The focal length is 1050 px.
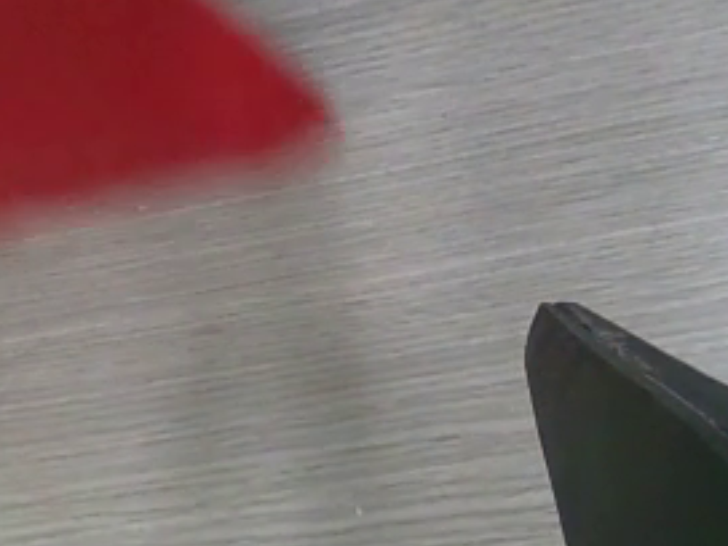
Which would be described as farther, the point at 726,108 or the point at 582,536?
the point at 726,108

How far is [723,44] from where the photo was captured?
0.311m

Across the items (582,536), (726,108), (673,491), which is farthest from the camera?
(726,108)

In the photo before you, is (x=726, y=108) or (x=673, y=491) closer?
(x=673, y=491)

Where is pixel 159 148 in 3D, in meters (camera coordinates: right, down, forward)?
(-0.063, -0.038, 0.318)

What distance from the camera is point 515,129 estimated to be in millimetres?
313

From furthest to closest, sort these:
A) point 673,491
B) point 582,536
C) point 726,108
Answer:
point 726,108, point 582,536, point 673,491

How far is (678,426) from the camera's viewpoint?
105 mm

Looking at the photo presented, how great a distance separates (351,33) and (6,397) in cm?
15.5

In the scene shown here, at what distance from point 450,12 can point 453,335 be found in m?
0.096

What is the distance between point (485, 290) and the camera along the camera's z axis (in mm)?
312

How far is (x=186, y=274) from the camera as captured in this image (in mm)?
317

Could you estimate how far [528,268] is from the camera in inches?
12.25

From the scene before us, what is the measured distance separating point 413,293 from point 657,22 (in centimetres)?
10.6

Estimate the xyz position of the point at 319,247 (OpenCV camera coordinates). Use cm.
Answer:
(-1.4, -0.8, 31.5)

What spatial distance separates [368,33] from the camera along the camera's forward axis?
31.7 cm

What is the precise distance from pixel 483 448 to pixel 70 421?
0.405 feet

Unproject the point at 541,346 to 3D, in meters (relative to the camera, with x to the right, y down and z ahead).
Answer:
(0.025, 0.010, 0.153)

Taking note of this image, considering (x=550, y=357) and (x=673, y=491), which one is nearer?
(x=673, y=491)

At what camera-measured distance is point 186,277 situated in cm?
31.7

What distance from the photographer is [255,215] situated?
1.038 feet

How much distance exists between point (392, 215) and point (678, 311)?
0.278ft

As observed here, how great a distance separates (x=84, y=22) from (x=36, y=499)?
148 mm
